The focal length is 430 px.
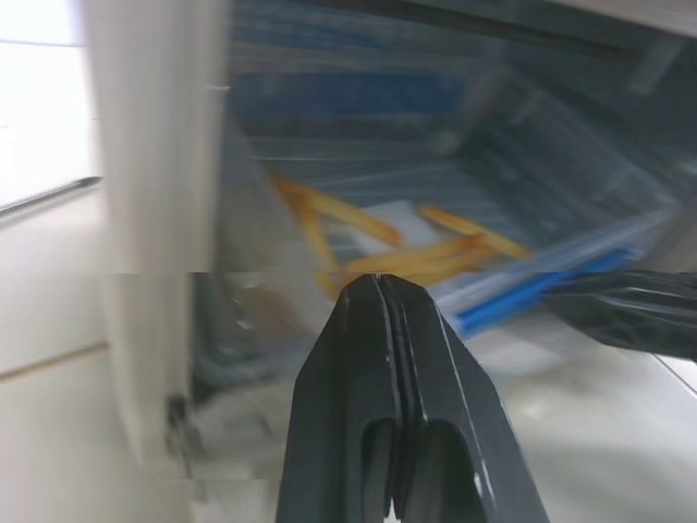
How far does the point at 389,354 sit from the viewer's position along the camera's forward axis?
0.07m

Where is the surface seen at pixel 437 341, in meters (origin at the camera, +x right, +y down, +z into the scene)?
(0.014, 0.013, 0.070)

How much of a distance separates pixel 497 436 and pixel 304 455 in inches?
1.06

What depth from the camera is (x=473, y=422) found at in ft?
0.20

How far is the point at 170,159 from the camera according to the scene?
3.11 inches

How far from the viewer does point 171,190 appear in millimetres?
82

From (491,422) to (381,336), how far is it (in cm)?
2.1

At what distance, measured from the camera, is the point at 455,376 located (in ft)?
0.21

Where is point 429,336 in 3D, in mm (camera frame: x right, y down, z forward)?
(13, 12, 71)

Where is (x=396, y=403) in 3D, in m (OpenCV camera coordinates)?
(0.007, 0.020, 0.061)

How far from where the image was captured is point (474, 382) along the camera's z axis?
0.215 feet

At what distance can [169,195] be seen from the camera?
0.08 meters

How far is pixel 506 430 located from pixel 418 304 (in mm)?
25

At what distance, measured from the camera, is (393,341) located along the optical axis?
69 millimetres

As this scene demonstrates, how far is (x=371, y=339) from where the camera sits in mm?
69
